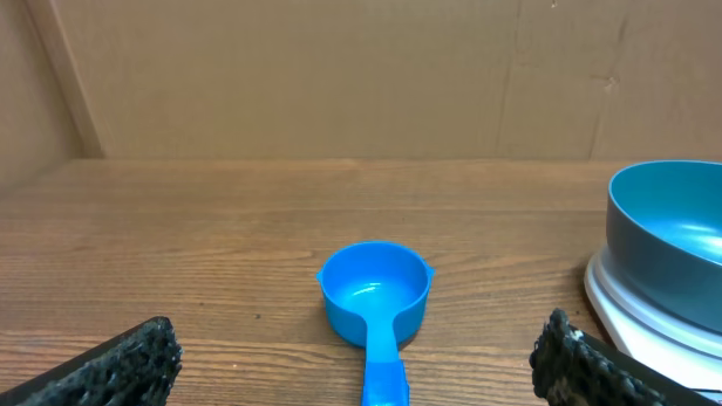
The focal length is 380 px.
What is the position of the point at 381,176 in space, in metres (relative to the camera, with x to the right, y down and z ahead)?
(0.031, -0.040, 0.569)

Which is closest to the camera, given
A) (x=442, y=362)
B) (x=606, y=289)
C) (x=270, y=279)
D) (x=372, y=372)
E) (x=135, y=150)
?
(x=372, y=372)

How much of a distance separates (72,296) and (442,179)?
453mm

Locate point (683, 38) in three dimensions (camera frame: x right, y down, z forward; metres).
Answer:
(0.439, -0.225, 0.509)

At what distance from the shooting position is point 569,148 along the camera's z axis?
59.4 centimetres

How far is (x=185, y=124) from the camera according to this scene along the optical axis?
2.040 ft

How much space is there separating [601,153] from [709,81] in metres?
0.162

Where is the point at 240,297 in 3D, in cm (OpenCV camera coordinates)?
(-11.1, 8.8, 35.2)

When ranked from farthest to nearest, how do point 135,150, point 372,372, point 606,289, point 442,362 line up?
point 135,150, point 606,289, point 442,362, point 372,372

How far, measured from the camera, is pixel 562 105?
0.564 meters

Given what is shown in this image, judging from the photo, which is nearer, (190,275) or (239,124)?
(190,275)

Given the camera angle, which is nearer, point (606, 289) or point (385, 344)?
point (385, 344)

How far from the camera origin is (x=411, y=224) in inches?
17.73

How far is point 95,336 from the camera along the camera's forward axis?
0.317 metres

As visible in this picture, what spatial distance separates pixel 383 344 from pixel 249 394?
4.16 inches

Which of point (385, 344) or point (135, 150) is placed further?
point (135, 150)

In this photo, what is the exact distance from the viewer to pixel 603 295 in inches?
12.13

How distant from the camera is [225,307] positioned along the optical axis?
34.2 centimetres

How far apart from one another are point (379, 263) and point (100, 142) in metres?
0.578

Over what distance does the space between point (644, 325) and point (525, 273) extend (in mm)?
107

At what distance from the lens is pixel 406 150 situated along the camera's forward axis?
0.615 metres

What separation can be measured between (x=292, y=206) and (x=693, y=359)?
0.410 metres

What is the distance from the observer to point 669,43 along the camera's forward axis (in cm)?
51.4
